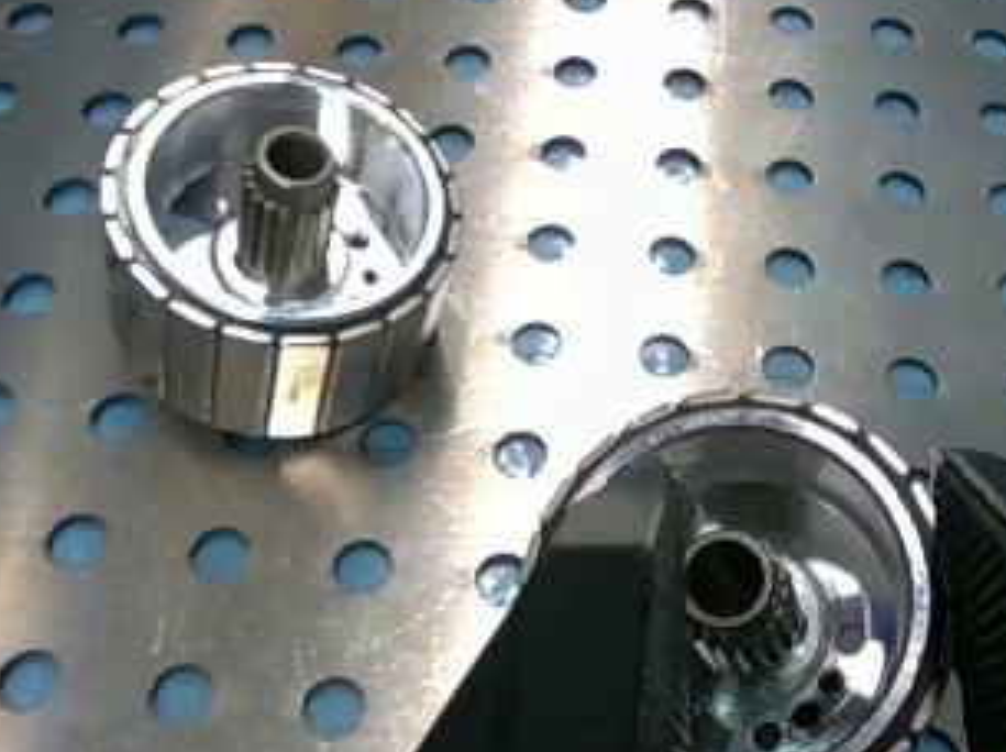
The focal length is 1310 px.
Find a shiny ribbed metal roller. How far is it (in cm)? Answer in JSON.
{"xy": [278, 206], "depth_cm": 12.9}
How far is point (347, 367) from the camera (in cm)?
13.8
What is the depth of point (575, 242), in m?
0.16
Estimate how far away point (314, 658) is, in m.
0.13
